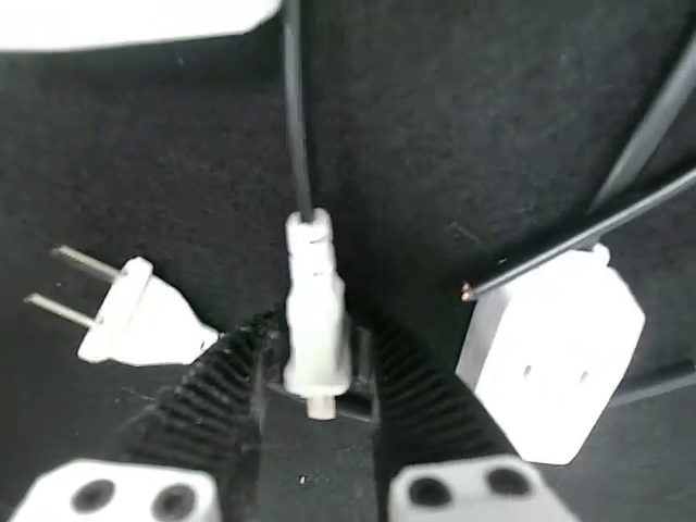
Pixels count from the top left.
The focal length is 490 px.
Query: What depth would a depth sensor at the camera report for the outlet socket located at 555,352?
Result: 10.4 cm.
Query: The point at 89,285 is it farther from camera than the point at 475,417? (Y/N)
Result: Y.
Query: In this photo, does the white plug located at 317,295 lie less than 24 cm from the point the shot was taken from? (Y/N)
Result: Y.
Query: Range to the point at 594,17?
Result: 8.5 cm.
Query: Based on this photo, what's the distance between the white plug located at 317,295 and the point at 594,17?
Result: 7.2 cm.
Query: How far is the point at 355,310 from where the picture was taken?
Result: 12.4 cm.
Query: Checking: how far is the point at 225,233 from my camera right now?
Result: 11.4 cm.
